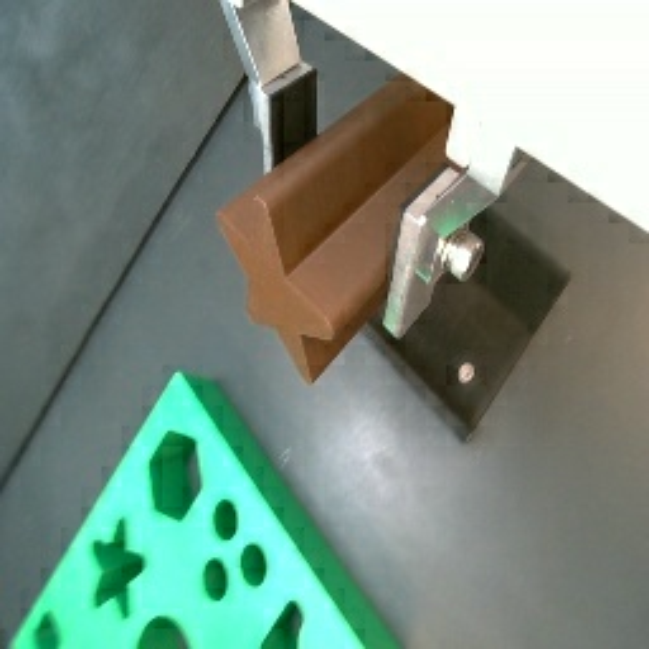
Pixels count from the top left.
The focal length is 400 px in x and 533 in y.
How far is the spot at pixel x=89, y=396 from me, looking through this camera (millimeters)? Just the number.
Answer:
412
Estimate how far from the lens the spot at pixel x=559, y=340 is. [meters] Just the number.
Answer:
0.278
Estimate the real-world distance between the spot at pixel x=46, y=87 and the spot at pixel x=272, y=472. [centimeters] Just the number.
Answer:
32.6
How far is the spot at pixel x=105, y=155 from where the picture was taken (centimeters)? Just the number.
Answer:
38.1
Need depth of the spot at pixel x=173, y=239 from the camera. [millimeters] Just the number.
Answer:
407
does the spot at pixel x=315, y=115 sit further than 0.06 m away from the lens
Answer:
yes
